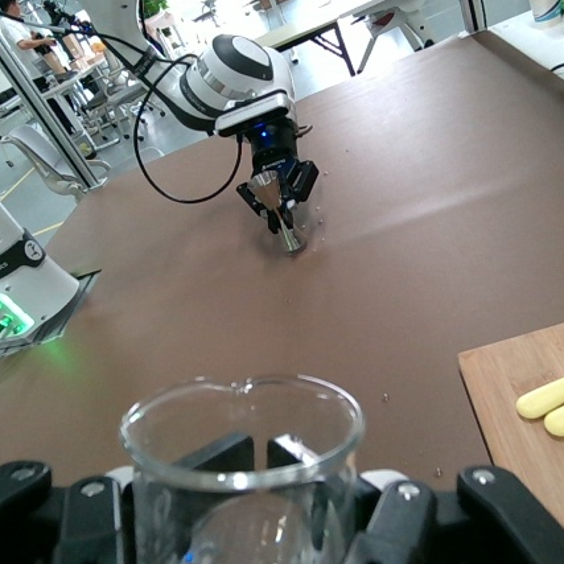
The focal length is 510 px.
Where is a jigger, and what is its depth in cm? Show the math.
Location: (272, 202)
Endpoints: (260, 174), (294, 252)
Size in pixels = sqrt((294 - 260)^2 + (252 - 174)^2) = 85 px
Physical size: about 13.0 cm
Depth = focal length * physical size / size in pixels = 510 * 13.0 / 85 = 78.0 cm
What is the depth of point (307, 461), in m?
0.12
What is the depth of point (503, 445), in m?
0.39
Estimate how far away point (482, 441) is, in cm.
42.5
